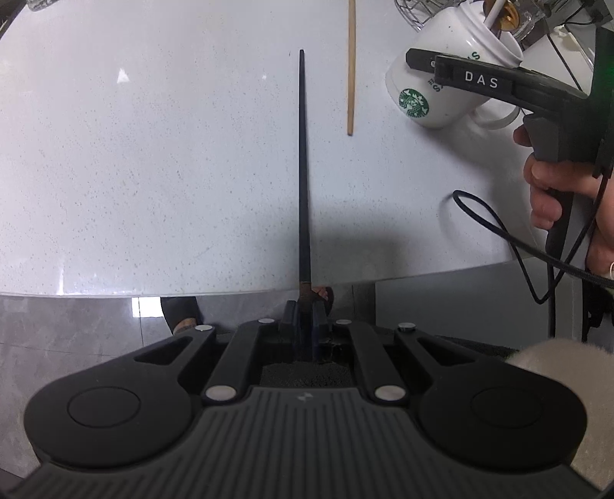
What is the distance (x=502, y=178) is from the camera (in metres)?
0.291

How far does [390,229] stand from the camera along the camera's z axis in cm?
21.9

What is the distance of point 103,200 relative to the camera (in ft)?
0.504

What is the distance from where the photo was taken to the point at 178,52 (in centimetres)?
18.5

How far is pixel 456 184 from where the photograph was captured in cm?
25.5

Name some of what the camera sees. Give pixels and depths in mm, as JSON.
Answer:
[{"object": "tan chopstick", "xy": [350, 69], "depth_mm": 237}]

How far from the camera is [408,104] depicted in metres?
0.236

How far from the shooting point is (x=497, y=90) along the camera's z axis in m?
0.122

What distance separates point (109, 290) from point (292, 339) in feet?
0.412

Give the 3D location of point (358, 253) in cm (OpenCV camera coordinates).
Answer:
(3.8, 0.8, 20.6)

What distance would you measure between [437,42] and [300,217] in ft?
0.594

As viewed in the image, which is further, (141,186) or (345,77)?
(345,77)

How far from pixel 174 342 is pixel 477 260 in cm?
27.1

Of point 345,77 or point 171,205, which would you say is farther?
point 345,77

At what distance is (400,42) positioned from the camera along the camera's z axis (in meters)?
0.274

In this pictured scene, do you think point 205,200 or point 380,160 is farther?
point 380,160

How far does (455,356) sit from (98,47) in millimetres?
326

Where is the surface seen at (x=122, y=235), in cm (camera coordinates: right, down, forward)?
(-11.6, -0.4, 15.5)
